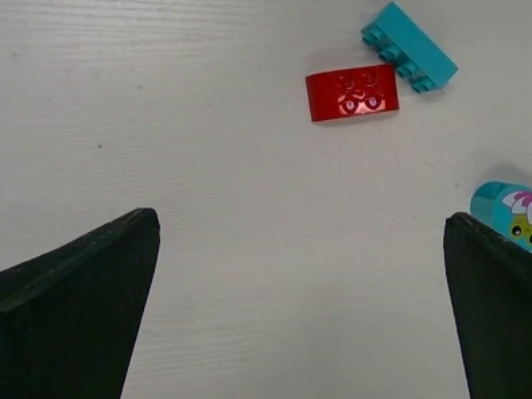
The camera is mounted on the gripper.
the cyan brick near (410, 46) less than 100mm from the end effector fingertips
Reply YES or NO. NO.
Give the lateral move that would center the gripper on the red brick near (353, 92). Reply in plain English. Compared with the fingertips, the red brick near (353, 92) sits off to the side by 29mm right.
what's the forward distance to the red brick near (353, 92) from the fingertips along the approach axis
Reply in plain English. Counting only the direction the gripper points, the red brick near (353, 92) is ahead of the jaw tips by 174mm.
